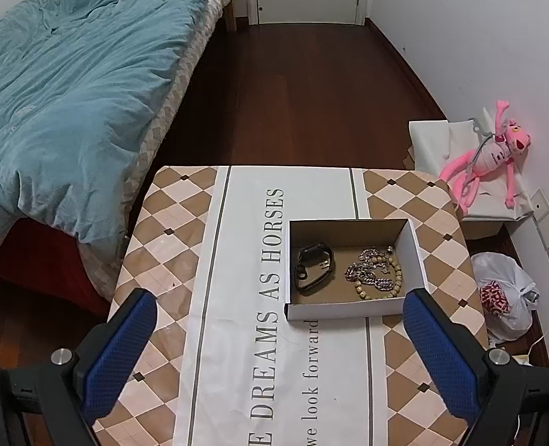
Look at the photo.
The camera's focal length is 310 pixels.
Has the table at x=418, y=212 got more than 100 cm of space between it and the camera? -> no
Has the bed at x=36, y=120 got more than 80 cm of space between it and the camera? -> no
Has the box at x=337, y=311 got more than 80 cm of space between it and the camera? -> no
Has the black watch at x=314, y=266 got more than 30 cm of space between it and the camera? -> yes
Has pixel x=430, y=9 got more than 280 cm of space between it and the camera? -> no
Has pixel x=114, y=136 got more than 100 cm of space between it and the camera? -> no
